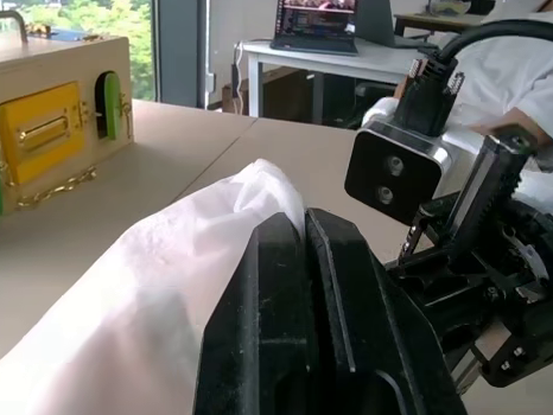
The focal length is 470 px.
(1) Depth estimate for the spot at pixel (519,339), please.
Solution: around 0.137 meters
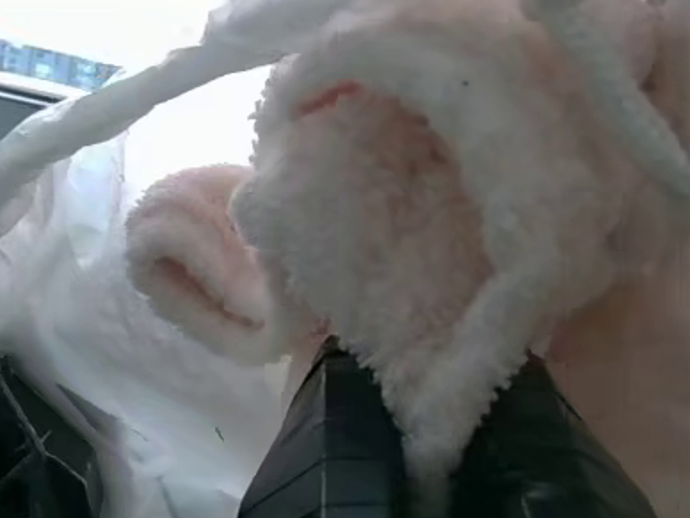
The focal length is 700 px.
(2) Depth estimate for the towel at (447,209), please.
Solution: around 0.070 meters
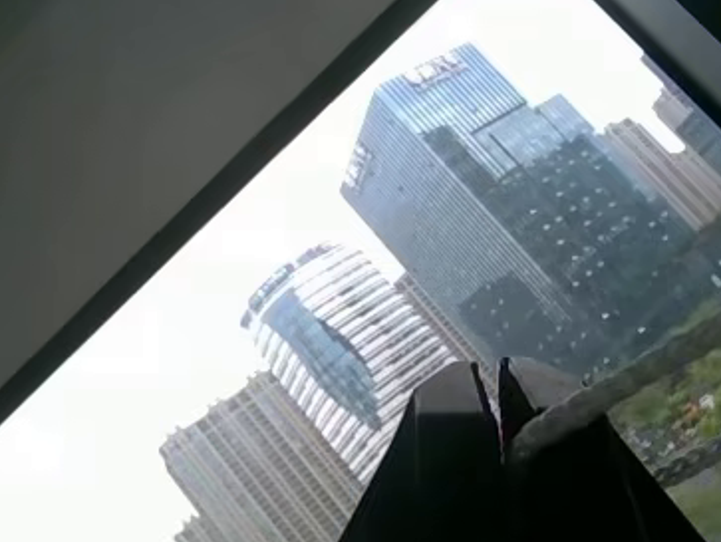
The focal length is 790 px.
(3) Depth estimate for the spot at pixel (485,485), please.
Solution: around 0.068 meters
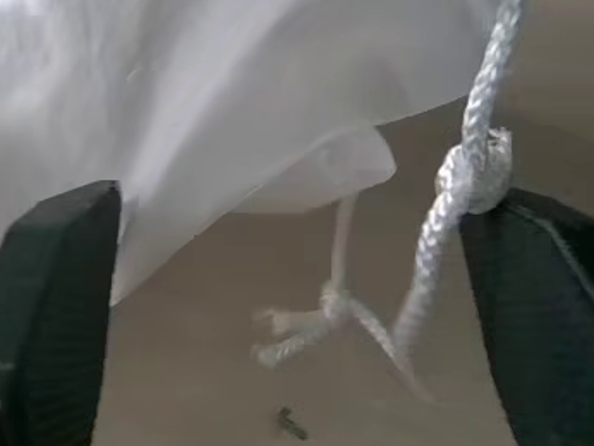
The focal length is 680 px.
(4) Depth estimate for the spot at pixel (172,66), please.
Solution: around 0.106 meters
